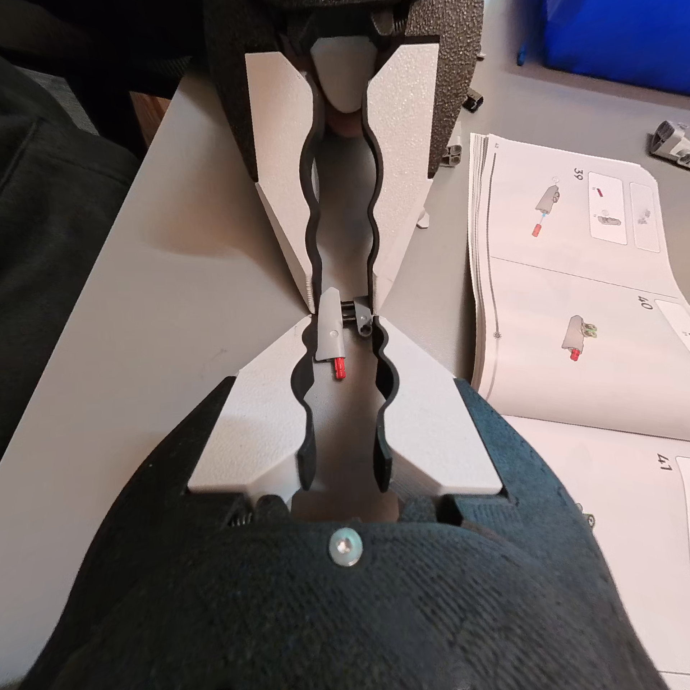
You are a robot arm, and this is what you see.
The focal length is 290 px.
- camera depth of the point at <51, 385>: 136 mm
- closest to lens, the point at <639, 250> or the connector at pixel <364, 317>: the connector at pixel <364, 317>
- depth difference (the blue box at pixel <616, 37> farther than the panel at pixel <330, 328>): 58 mm
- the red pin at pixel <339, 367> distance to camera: 143 mm
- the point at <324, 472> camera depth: 135 mm
